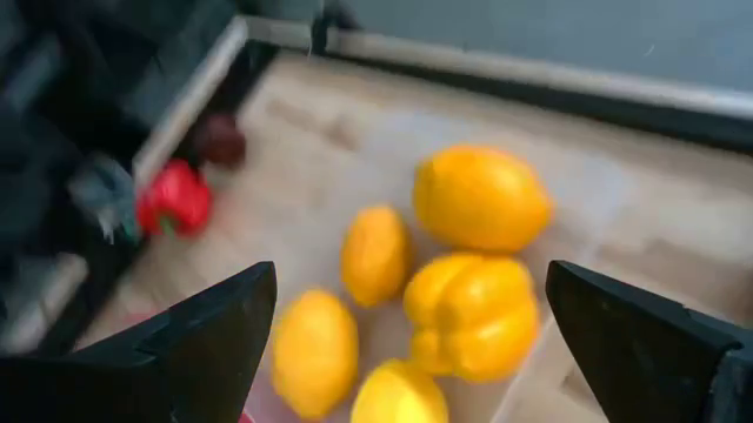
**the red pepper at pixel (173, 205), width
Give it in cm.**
~7.4 cm

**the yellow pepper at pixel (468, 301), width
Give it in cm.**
~7.0 cm

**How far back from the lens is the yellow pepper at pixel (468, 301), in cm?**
~20.5 cm

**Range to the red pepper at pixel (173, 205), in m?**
~0.440 m

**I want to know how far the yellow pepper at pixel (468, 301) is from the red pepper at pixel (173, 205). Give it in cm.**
~37.8 cm

